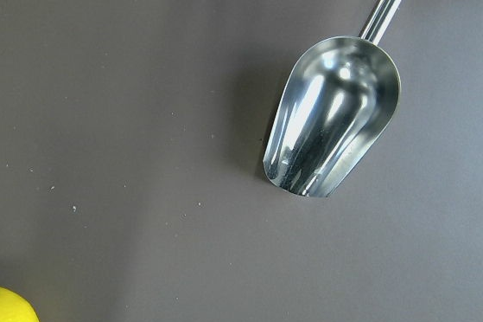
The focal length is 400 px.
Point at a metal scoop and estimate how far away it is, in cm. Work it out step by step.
Location: (340, 99)
Endpoints: (312, 47), (399, 91)
Span in the image = √((399 - 312)² + (91 - 47)²) = 97 px
Actual span ≈ 8.3 cm
Depth = focal length · actual span / span in the image = 400 · 8.3 / 97 = 34.2 cm
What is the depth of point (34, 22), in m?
0.372
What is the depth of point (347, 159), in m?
0.353
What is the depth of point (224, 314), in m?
0.364
